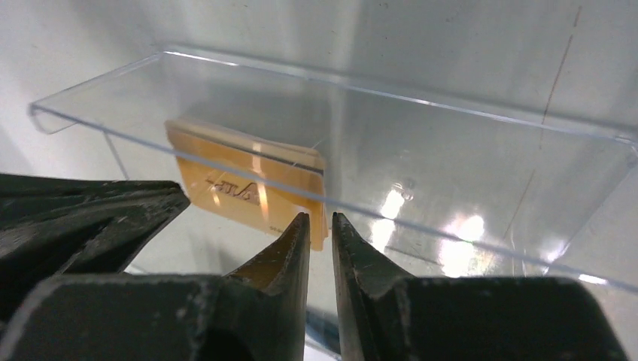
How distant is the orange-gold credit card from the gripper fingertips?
Roughly 3.3 cm.
